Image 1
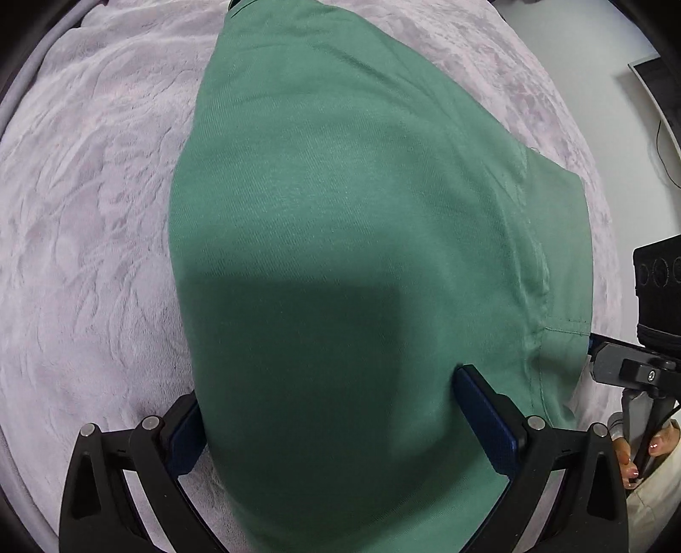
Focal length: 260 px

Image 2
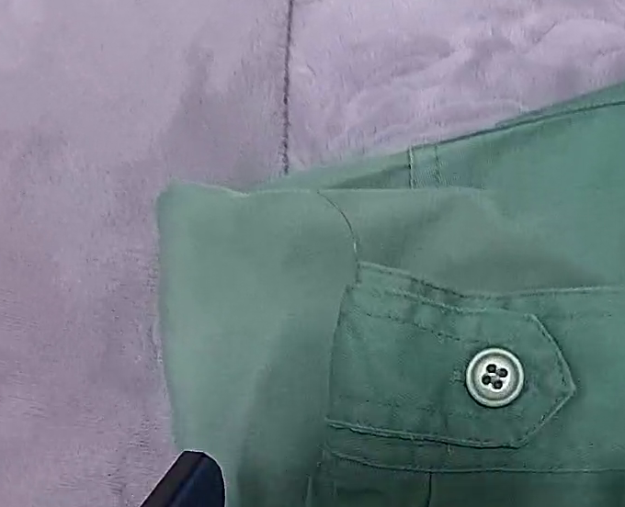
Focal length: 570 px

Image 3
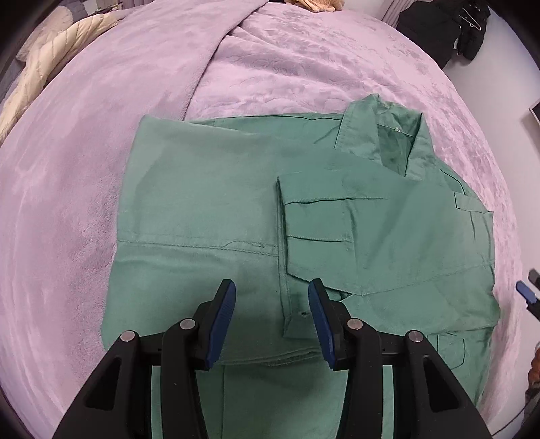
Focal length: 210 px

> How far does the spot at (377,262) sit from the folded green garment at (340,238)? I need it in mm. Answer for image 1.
roughly 15 mm
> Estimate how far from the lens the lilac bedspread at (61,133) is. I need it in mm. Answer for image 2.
roughly 176 mm
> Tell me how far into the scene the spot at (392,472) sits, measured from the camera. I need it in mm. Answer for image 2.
roughly 124 mm
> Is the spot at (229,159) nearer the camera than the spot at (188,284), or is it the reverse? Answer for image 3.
the spot at (188,284)
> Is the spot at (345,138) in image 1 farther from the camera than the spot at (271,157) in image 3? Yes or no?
no
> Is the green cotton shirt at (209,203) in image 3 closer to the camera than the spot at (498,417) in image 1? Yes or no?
no
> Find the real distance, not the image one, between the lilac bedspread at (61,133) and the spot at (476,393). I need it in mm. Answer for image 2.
roughly 152 mm
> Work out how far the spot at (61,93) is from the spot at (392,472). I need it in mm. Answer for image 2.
roughly 160 mm
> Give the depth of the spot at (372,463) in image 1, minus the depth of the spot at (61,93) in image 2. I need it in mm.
-95 mm
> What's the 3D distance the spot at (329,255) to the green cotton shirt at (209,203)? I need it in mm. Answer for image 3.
roughly 102 mm
